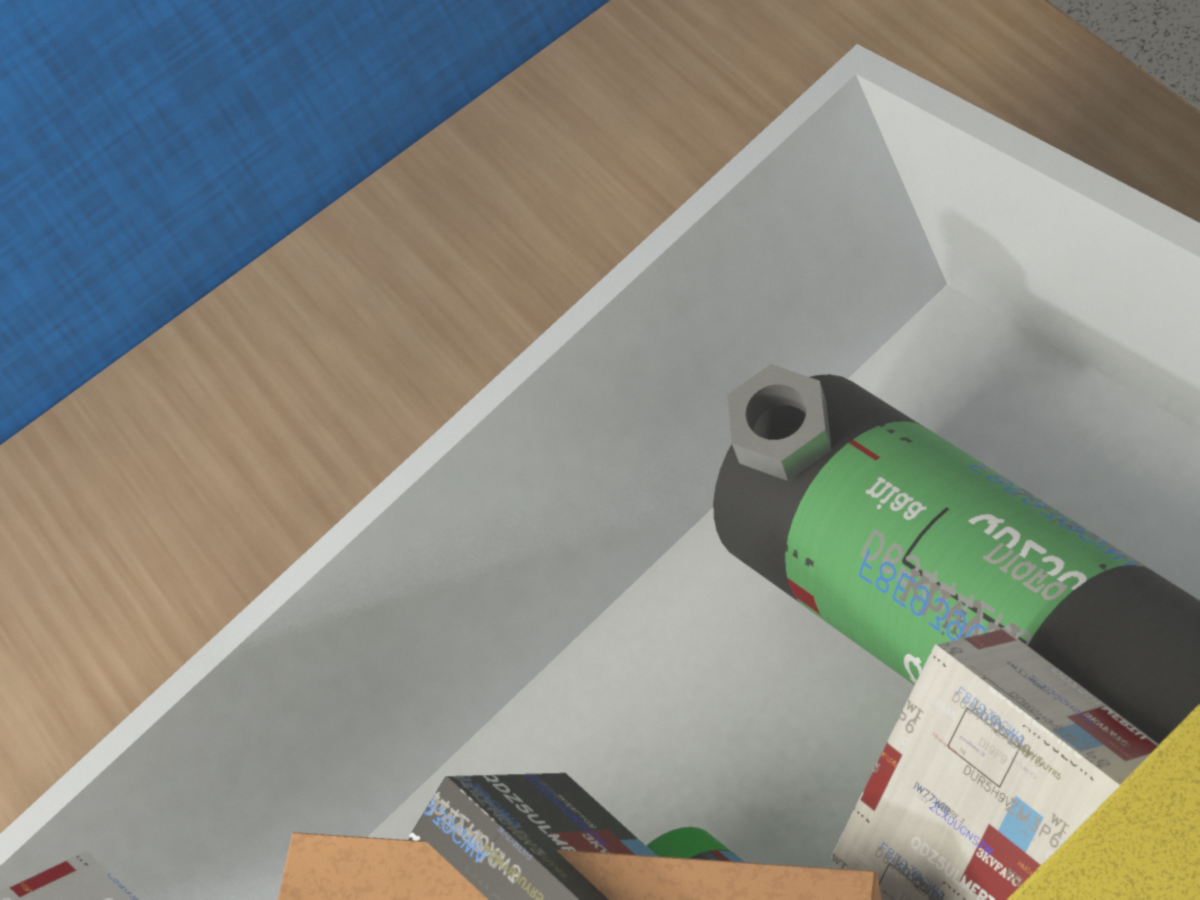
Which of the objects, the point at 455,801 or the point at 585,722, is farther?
the point at 585,722

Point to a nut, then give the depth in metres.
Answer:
(770,396), 1.106 metres

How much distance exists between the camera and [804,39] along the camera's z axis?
1360mm

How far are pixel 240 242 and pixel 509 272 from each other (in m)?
0.137

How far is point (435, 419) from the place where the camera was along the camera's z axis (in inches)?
51.13

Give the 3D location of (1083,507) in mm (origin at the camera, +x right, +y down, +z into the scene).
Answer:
(172, 21, 1146)

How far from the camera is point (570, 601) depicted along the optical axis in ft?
3.885

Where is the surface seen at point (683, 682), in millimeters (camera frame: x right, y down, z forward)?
(30, 84, 1163)

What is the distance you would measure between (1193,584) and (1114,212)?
0.445 feet

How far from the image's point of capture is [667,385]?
3.823 ft

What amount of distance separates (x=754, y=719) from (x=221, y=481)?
0.951 feet

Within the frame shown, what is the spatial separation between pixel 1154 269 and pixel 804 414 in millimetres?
131

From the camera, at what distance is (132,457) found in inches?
53.19

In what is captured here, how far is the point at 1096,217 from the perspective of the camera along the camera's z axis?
1082 millimetres

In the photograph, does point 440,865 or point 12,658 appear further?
point 12,658

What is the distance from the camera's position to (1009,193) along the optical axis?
3.691 feet

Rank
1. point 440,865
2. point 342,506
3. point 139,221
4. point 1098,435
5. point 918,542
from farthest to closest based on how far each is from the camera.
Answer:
point 139,221
point 342,506
point 1098,435
point 918,542
point 440,865

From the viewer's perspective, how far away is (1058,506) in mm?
1150
